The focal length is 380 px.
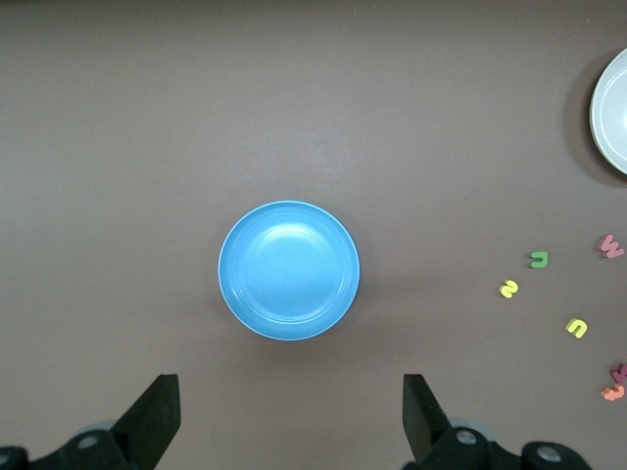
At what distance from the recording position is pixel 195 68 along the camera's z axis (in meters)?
0.534

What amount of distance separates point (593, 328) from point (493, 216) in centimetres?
22.9

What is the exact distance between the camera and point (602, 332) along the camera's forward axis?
0.563m

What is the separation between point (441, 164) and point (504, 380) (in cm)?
33.6

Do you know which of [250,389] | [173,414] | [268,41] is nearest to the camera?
[173,414]

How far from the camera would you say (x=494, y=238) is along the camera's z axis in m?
0.552

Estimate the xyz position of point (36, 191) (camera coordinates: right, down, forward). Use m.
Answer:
(-0.406, -0.070, 0.546)

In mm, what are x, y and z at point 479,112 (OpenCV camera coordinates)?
(233, -182, 539)

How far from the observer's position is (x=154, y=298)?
0.557m

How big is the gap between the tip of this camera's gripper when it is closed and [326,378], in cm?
42.8

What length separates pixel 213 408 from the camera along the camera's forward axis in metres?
0.569

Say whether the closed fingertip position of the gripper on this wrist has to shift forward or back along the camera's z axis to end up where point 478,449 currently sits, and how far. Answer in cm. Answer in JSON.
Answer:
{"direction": "back", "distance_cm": 6.5}

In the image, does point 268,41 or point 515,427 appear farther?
point 515,427

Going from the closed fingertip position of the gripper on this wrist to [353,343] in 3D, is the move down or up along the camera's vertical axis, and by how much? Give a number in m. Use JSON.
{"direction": "down", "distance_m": 0.092}

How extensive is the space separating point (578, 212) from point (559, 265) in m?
0.081

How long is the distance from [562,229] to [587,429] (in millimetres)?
309

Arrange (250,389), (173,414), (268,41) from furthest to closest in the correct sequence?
(250,389)
(268,41)
(173,414)

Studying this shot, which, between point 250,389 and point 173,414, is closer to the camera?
point 173,414

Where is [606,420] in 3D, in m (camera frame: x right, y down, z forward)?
(0.441, 0.275, 0.572)

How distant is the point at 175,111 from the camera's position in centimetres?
53.8

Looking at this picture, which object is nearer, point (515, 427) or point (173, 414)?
point (173, 414)

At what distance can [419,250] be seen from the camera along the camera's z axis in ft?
1.814

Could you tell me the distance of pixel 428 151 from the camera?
0.543m

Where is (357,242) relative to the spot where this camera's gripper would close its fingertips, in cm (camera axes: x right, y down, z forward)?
(6.9, -5.8, 38.8)

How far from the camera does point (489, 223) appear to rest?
21.67 inches

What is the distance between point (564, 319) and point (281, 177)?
0.469m

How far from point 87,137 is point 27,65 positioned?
5.07 inches
